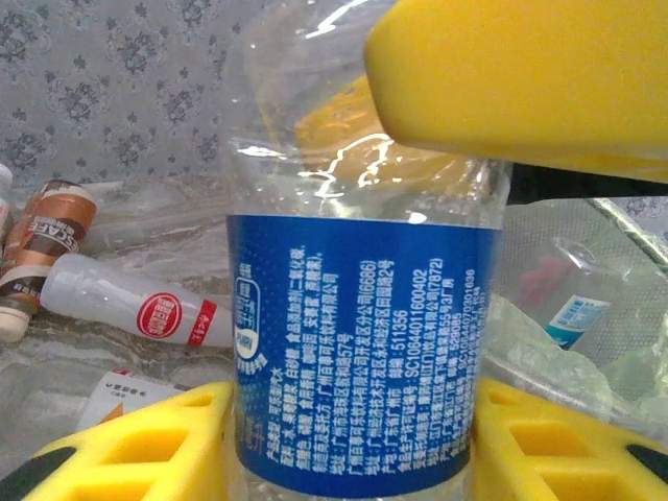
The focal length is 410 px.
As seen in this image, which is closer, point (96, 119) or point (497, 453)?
point (497, 453)

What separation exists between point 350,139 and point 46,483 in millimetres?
65

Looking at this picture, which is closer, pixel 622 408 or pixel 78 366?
pixel 622 408

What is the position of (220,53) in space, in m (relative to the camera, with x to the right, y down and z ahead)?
(-0.153, -0.256, 0.527)

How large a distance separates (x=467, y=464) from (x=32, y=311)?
15.74 inches

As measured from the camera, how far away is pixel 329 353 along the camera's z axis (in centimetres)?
6.2

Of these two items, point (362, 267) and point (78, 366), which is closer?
point (362, 267)

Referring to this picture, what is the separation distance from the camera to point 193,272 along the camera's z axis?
0.48 metres

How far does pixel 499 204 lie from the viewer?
72mm

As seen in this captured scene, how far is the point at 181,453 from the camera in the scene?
0.203 feet

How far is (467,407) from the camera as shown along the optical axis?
0.236ft

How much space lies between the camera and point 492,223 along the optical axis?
7.0 centimetres

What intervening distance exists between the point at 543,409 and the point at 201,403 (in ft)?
0.21

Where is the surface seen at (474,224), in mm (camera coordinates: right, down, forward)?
(22, -4, 67)

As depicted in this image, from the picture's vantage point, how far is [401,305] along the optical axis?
0.06m

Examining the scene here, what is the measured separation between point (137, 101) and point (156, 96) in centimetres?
2.4

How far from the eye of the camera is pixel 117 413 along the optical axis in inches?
11.07

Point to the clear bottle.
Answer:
(354, 158)
